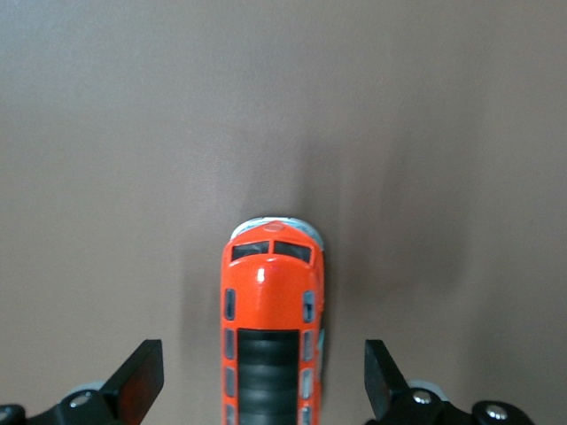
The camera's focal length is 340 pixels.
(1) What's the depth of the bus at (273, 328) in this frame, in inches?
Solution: Close to 5.7 in.
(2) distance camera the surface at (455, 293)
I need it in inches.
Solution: It's about 7.7 in away.
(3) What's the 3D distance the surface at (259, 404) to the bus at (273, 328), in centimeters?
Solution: Just about 3.3 cm.
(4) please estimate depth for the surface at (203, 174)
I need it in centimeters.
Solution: It's about 18.8 cm away.
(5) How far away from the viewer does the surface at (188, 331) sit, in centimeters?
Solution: I'd say 19.8 cm.
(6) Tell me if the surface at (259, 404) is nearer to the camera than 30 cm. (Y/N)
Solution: Y.
